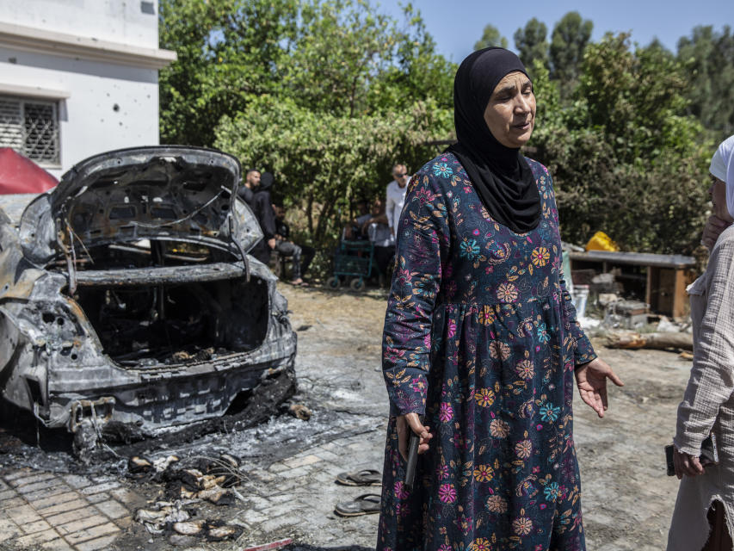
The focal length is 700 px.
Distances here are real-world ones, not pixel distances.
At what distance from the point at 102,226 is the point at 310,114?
31.3 feet

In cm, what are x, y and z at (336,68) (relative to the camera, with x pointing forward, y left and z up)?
(1651, 71, 488)

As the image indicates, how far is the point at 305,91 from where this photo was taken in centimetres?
1734

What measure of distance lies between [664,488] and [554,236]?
2.74 meters

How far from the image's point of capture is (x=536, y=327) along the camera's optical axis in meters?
2.31

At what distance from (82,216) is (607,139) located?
9.96 metres

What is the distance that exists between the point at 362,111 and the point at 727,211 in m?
14.5

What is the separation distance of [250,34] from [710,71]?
38.8 meters

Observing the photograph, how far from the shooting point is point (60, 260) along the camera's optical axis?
5395 mm

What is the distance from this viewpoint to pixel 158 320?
20.5ft

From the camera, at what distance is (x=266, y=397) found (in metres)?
5.35

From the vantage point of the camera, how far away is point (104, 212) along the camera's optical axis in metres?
5.30

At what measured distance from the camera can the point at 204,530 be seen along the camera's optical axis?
3.75 m

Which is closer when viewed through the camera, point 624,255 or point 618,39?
point 624,255

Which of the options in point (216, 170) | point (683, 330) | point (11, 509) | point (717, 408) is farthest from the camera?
point (683, 330)

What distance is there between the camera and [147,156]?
16.2 ft

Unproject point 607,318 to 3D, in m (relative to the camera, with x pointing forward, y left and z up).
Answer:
(9.42, -3.24, -0.59)

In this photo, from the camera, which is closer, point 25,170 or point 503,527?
point 503,527

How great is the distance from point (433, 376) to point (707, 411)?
863 millimetres

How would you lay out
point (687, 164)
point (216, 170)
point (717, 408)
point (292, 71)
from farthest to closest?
point (292, 71), point (687, 164), point (216, 170), point (717, 408)

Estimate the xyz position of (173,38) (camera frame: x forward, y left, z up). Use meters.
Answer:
(24.25, 6.70, 8.20)

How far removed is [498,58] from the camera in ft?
7.71

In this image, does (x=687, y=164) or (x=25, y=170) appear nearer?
(x=25, y=170)
